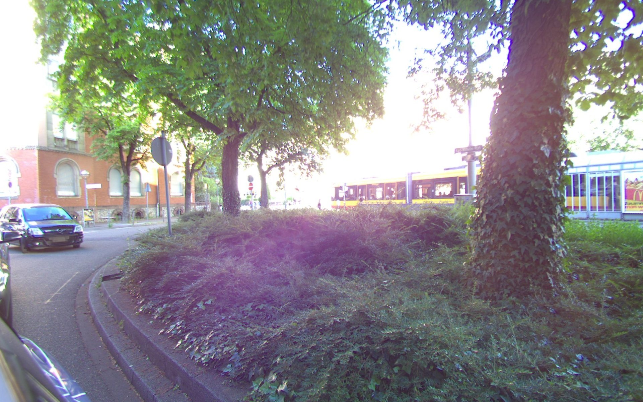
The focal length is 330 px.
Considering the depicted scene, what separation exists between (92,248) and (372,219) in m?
11.0

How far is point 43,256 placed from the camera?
33.9 ft

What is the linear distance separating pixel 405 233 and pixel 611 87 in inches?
123

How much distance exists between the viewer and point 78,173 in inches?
986

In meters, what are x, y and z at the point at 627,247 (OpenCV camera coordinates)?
(4.15, 0.62, 4.45)

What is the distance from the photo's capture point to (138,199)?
100 ft

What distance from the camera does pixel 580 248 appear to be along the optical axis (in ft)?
9.47

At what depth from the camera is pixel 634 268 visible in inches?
152

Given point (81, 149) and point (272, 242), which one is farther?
point (81, 149)

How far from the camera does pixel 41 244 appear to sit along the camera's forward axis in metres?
10.8

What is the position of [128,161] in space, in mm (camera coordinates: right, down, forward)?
(-16777, -3316, 29782)

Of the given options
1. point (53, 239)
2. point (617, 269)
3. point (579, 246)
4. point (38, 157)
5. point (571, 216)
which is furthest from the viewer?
point (38, 157)

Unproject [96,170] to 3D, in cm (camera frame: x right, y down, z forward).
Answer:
(-1763, -229, 2682)

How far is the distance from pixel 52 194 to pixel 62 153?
2.96 meters

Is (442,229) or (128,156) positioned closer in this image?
(442,229)

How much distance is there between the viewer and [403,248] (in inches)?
200

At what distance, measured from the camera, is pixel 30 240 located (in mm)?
10629

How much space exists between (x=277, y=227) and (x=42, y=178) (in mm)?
24196

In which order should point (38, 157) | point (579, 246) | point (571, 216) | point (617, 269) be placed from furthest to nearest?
point (38, 157) > point (617, 269) > point (571, 216) > point (579, 246)

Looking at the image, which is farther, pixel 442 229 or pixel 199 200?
pixel 199 200

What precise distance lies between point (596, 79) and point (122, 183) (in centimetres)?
3269

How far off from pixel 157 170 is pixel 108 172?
5021 millimetres

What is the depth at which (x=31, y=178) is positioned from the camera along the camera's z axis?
2202 centimetres
